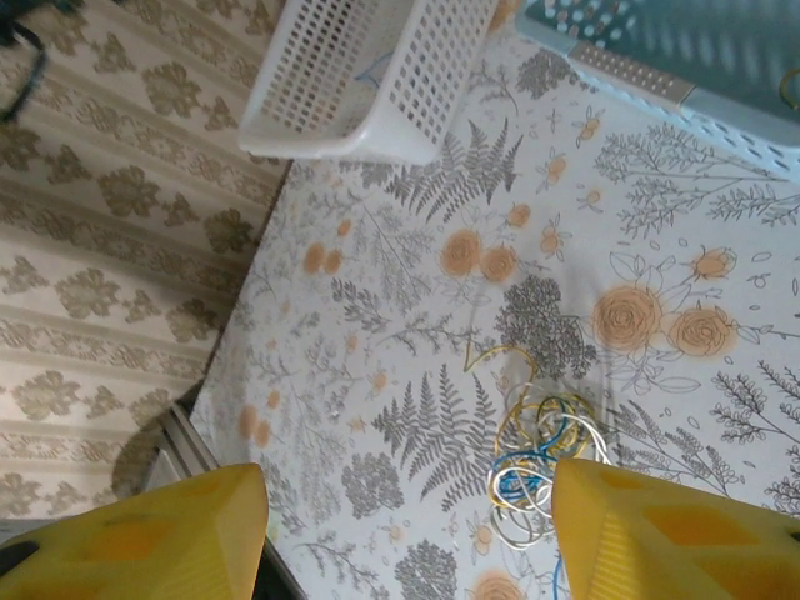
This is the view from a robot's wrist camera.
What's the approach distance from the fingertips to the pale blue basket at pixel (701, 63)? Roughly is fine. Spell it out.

two hundred sixty-two millimetres

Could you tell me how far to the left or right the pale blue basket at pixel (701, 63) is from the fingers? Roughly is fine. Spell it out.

right: one hundred eighty-six millimetres

